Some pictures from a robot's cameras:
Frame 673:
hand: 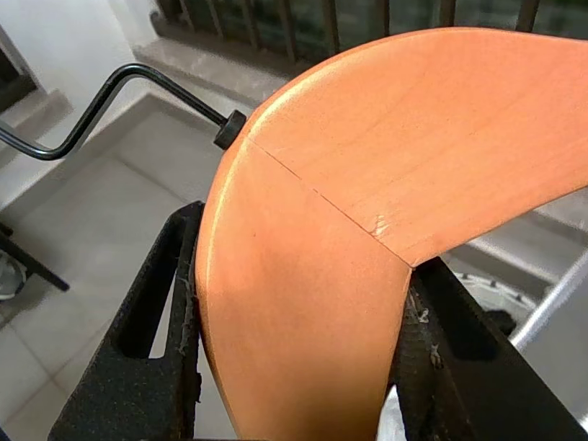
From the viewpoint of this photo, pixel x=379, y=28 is 0.94 m away.
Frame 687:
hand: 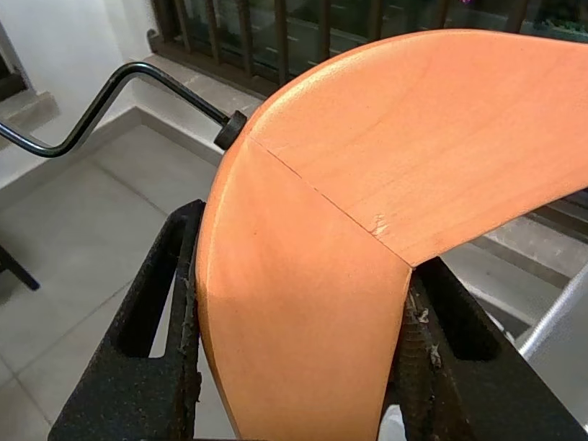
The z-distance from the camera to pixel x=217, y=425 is 0.98 m.
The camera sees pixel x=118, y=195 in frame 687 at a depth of 1.48 m.
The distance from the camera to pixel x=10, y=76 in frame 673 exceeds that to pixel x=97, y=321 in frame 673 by 0.20 m.
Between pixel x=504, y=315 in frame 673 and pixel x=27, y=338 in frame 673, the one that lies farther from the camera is pixel x=27, y=338 in frame 673.
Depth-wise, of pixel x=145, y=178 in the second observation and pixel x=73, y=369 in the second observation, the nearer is pixel x=73, y=369 in the second observation.
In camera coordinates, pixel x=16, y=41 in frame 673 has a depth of 1.29 m.
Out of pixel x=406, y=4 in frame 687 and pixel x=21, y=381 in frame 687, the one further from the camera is pixel x=21, y=381 in frame 687.
